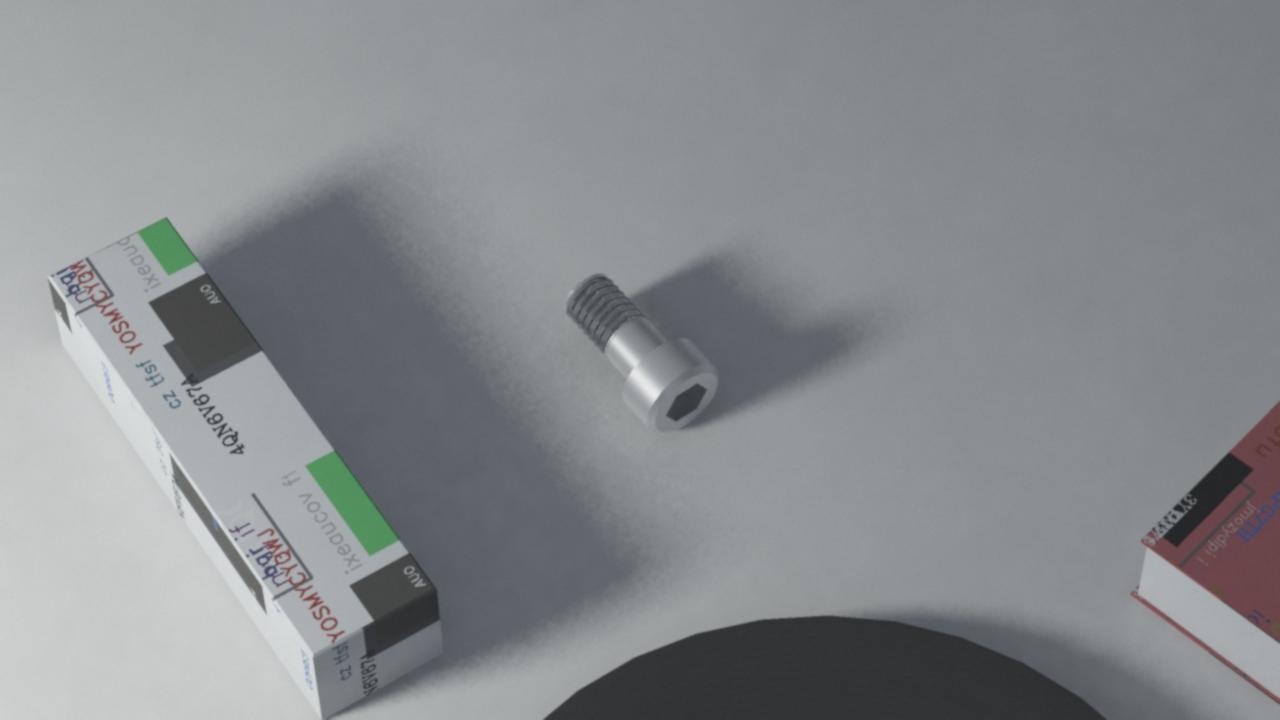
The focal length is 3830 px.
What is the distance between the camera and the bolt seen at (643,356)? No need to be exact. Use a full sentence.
Relative to the camera, the bolt seen at (643,356) sits at a depth of 1.3 m.
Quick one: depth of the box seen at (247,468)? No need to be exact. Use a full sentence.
The box seen at (247,468) appears at a camera distance of 1.3 m.
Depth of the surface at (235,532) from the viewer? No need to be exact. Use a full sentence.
In this image, the depth of the surface at (235,532) is roughly 1.3 m.
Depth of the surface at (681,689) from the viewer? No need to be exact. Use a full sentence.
The camera sees the surface at (681,689) at a depth of 1.2 m.
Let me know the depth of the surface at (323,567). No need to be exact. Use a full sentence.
Relative to the camera, the surface at (323,567) sits at a depth of 1.2 m.
